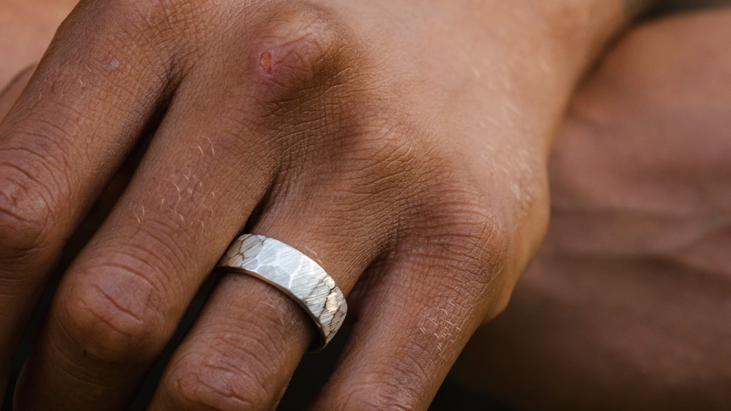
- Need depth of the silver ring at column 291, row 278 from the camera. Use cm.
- Its depth is about 21.5 centimeters.
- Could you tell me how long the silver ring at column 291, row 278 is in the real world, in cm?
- That's around 2.2 centimeters.
